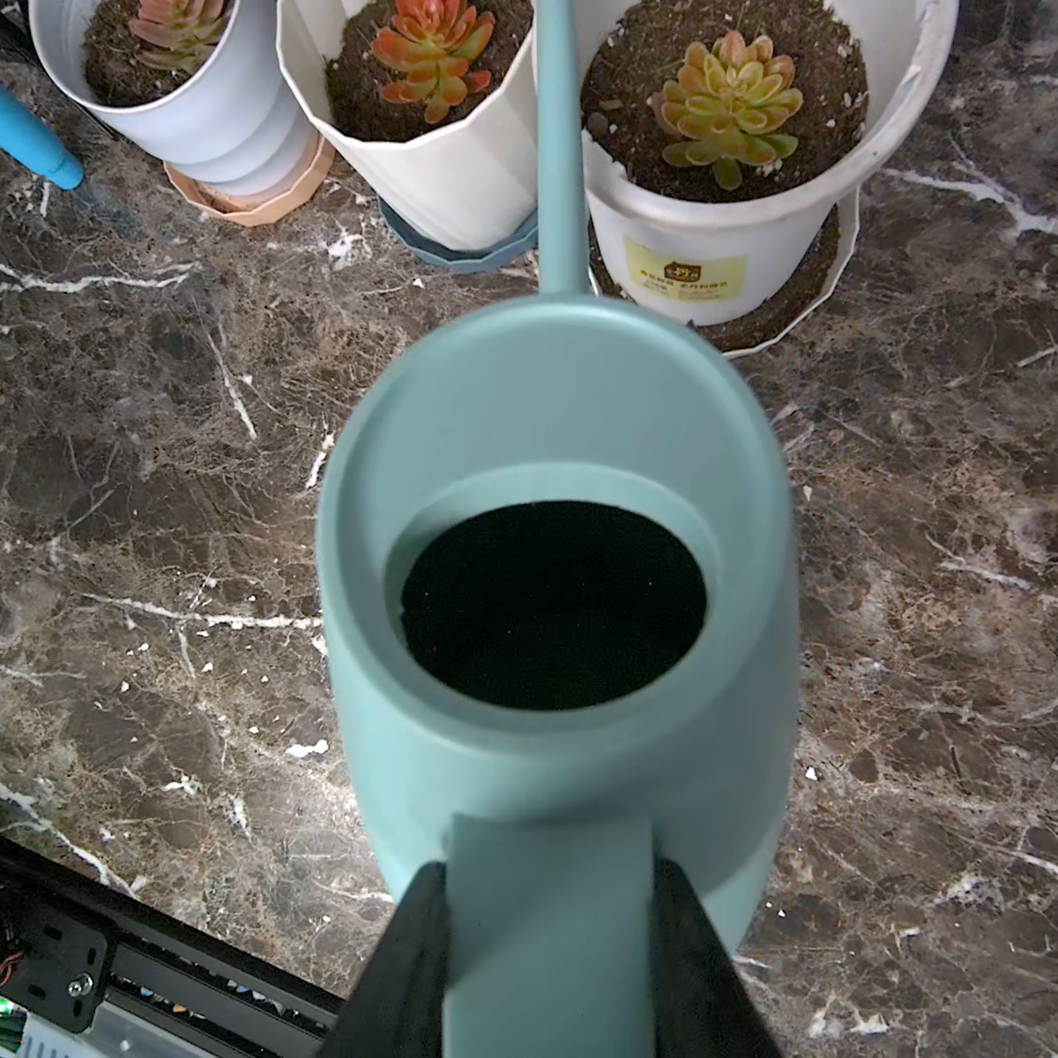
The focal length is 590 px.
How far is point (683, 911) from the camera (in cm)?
7.5
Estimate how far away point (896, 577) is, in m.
0.35
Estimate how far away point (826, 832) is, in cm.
35.1
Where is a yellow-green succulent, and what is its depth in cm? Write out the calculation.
Position in the image: (728, 108)
Endpoints: (661, 123), (790, 86)
Apparent span = sqrt((790 - 661)^2 + (123 - 86)^2) = 134 px
Physical span ≈ 5.9 cm
Distance = focal length * physical span / apparent span = 590 * 5.9 / 134 = 26.0 cm
